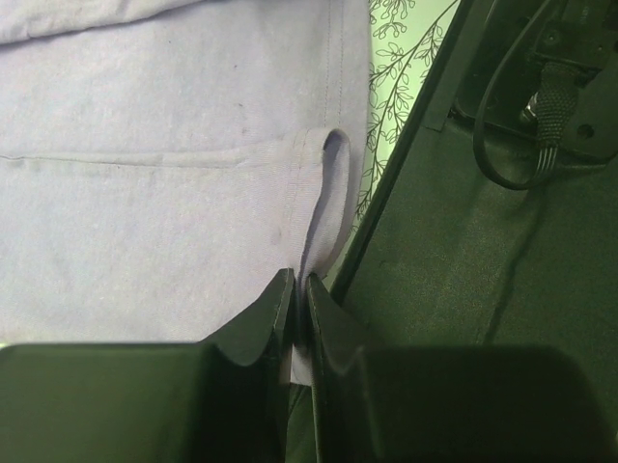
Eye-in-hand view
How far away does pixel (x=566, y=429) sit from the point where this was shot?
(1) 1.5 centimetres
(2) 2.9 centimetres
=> 2
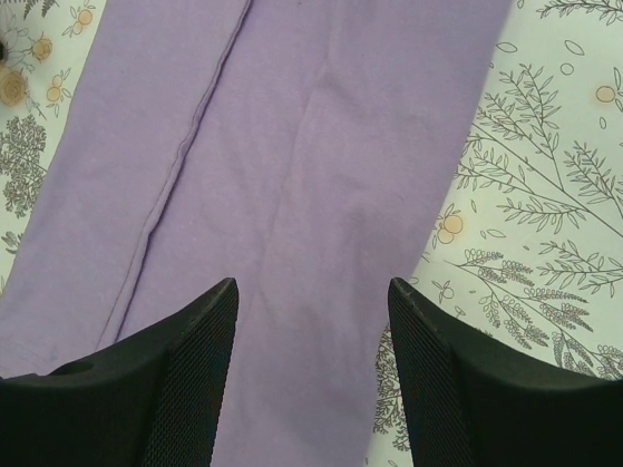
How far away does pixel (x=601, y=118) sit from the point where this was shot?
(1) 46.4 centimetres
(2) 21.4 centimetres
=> 2
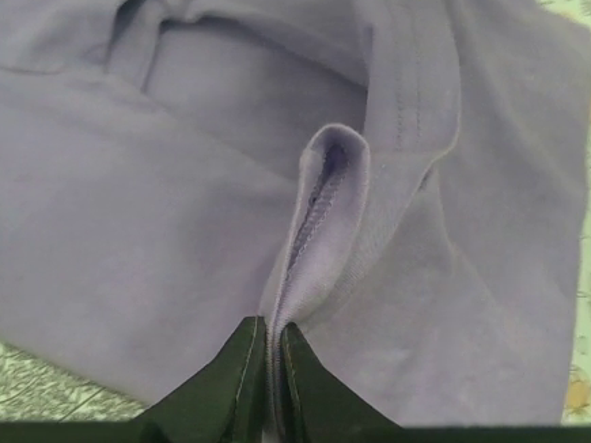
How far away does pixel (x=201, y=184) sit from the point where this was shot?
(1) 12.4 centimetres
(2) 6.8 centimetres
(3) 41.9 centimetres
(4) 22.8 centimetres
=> 4
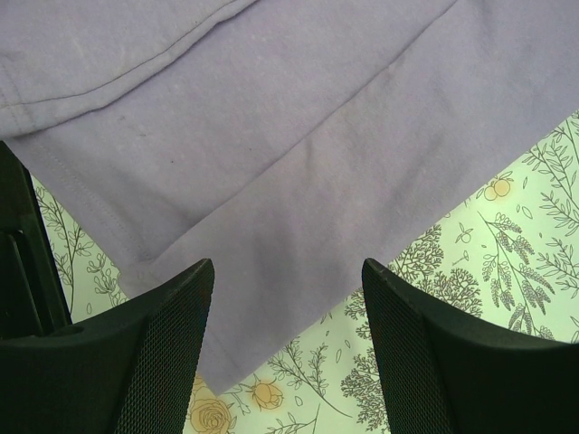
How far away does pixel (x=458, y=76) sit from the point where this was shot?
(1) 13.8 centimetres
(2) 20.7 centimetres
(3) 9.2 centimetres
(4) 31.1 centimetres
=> 2
